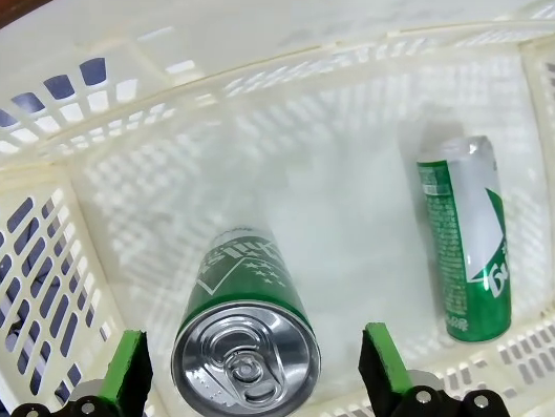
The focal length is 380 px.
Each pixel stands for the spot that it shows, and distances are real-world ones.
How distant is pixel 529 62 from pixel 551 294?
20.2 cm

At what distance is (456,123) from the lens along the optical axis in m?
0.248

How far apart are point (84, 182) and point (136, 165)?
0.126 ft

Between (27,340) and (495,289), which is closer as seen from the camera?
(27,340)

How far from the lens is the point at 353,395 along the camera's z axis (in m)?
0.271

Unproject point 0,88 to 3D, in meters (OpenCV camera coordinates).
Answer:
(-0.061, -0.028, 0.066)

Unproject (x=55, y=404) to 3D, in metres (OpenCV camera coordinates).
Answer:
(-0.106, 0.093, 0.143)

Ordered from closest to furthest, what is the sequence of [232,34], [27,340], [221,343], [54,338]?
[232,34] → [221,343] → [27,340] → [54,338]

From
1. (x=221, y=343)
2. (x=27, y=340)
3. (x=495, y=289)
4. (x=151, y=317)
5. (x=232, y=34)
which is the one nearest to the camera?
(x=232, y=34)

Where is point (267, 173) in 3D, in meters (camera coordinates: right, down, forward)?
(-0.007, -0.022, 0.243)

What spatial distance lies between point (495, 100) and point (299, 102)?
0.499 feet

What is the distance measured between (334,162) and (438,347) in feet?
0.555

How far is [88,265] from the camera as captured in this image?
0.741ft

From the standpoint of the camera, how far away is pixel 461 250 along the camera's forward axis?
0.215 metres

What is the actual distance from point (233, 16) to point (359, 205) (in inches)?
7.35

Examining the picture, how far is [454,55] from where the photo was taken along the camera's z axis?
23.9cm

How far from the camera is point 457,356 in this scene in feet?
0.886

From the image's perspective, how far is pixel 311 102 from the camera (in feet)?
0.779

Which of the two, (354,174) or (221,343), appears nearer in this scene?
(221,343)

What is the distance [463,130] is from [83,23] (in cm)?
25.7

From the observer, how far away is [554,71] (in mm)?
219

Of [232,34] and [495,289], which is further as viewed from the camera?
[495,289]

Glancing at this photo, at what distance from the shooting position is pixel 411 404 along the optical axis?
89 millimetres
